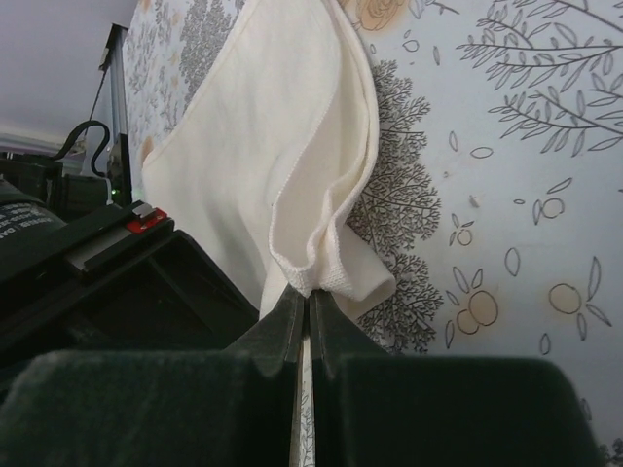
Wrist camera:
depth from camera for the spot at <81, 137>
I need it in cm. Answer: 74.0 centimeters
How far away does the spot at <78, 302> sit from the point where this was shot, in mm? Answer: 144 millimeters
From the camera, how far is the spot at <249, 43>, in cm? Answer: 25.8 centimeters
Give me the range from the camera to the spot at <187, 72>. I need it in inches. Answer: 13.8 inches
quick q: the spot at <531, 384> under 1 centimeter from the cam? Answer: No
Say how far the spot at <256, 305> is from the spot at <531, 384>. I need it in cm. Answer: 19.8 centimeters
